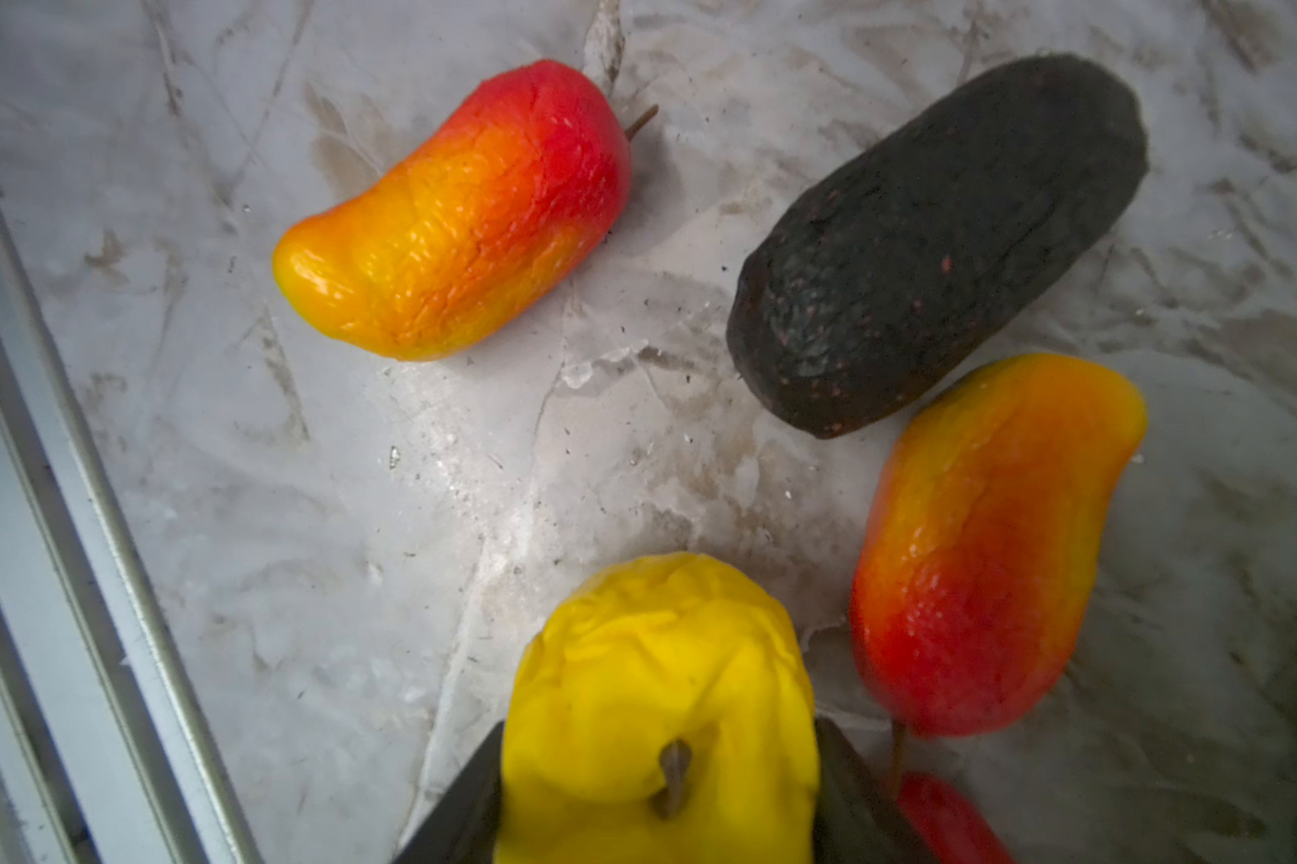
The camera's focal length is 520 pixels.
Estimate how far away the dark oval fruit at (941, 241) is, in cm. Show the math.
Physical size ≈ 4.1 cm
Endpoints: (865, 151), (1008, 319)
Size in the image = sqrt((1008 - 865)^2 + (319 - 151)^2) = 221 px
Distance = focal length * physical size / size in the image = 520 * 4.1 / 221 = 9.6 cm
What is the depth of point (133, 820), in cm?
14.6
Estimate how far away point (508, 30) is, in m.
0.14
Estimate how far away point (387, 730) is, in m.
0.14
